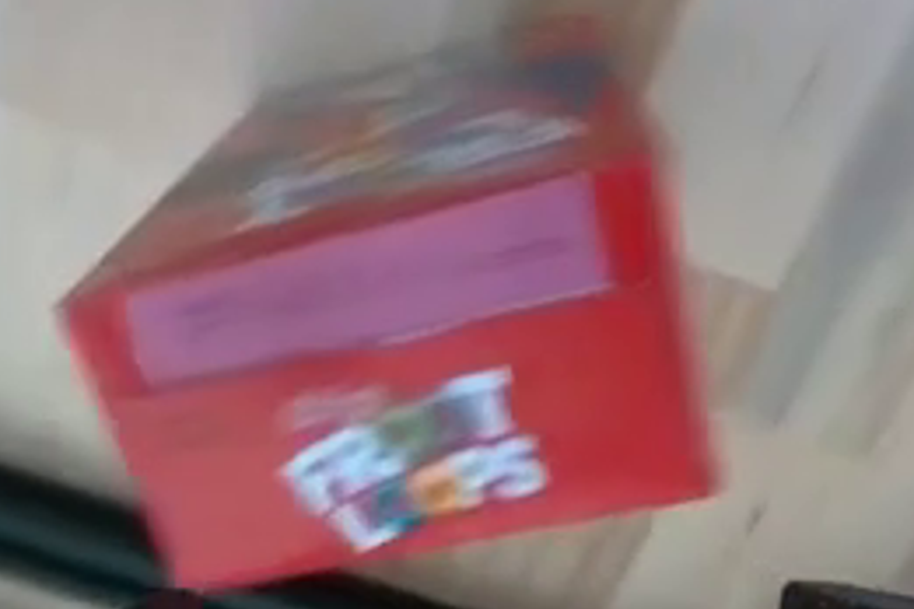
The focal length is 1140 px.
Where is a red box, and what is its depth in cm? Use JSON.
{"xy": [376, 323], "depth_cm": 12.5}
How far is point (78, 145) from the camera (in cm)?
24.4
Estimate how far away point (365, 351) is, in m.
0.126
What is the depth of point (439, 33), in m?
0.225
